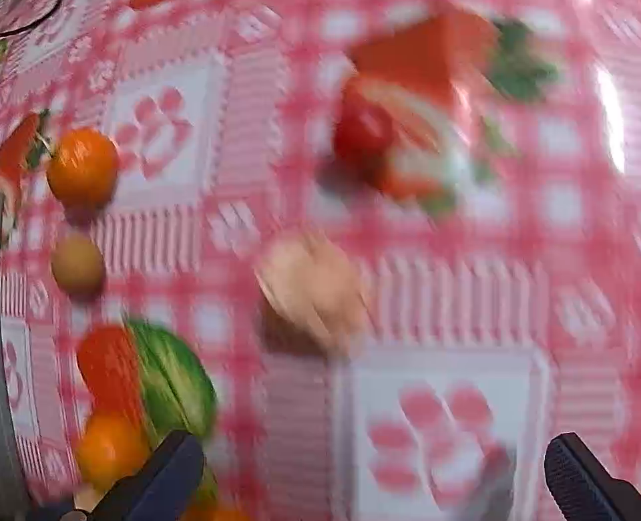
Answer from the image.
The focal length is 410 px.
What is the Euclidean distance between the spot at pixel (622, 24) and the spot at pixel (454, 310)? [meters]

approximately 0.154 meters

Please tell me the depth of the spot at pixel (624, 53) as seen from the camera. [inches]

approximately 4.9 inches

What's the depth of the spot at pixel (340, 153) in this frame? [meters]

approximately 0.140 meters

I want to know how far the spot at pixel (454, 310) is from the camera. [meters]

approximately 0.135 meters

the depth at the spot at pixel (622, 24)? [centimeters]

approximately 12.5 centimeters

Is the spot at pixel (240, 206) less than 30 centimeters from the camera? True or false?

true

